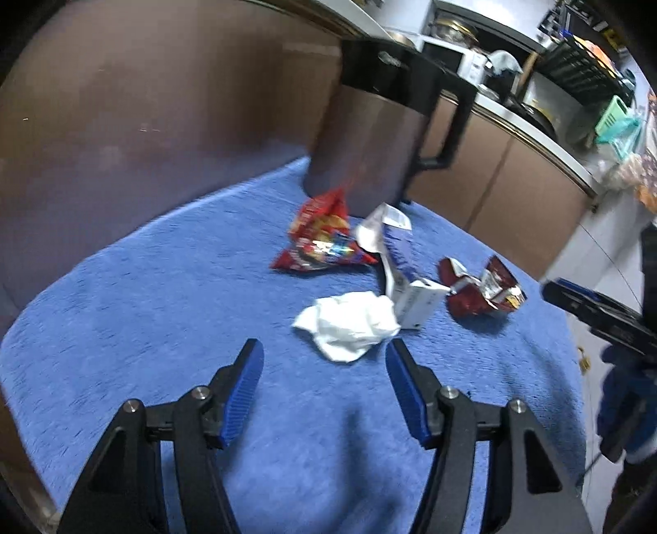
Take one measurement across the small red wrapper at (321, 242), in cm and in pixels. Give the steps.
Actual size ≈ 6.5 cm
Edges: (316, 196), (324, 268)
Size in pixels = √((324 − 316)² + (268 − 196)²) = 72 px
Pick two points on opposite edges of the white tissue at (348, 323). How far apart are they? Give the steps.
Actual size ≈ 4.9 cm
Edges: (331, 296), (366, 351)
Size in pixels = √((366 − 331)² + (351 − 296)²) = 65 px
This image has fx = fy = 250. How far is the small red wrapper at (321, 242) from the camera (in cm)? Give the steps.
Distance = focal length × actual size ÷ size in pixels = 250 × 6.5 ÷ 72 = 22.6 cm
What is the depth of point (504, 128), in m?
0.648
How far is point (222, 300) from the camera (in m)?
0.186
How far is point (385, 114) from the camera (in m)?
0.243
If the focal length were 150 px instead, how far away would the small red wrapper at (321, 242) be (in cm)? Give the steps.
Distance = focal length × actual size ÷ size in pixels = 150 × 6.5 ÷ 72 = 13.5 cm
